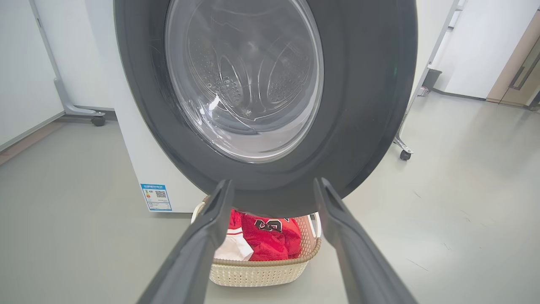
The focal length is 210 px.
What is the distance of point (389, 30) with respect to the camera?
0.592 feet

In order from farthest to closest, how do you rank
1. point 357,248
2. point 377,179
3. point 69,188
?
1. point 377,179
2. point 69,188
3. point 357,248

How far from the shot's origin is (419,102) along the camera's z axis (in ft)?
7.024

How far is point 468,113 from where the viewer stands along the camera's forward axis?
6.707 ft

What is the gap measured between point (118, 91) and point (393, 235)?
0.822 m

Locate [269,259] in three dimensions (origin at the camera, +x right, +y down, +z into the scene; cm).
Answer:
(-0.3, 24.2, 45.7)

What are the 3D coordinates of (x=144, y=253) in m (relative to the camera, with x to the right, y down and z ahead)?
(-0.318, 0.263, 0.515)

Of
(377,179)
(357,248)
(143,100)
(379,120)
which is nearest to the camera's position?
(357,248)

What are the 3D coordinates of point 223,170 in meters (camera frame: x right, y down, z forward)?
(-0.091, 0.041, 0.399)

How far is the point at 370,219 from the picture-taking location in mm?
692

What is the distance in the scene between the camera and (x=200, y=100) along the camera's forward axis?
44.4 centimetres

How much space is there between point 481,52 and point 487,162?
7.116 ft

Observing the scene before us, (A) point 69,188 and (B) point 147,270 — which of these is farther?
(A) point 69,188

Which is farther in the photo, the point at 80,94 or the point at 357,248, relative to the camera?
the point at 80,94

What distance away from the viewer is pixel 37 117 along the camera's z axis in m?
0.852

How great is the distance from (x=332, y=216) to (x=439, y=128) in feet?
6.407

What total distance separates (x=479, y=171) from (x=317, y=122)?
1313mm

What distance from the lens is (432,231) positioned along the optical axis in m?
0.676

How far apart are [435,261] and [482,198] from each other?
0.530 m

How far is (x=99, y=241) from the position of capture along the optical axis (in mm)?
528

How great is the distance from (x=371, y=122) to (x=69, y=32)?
3.928 feet

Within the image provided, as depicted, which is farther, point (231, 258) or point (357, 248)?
point (231, 258)

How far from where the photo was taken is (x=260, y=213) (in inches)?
14.32
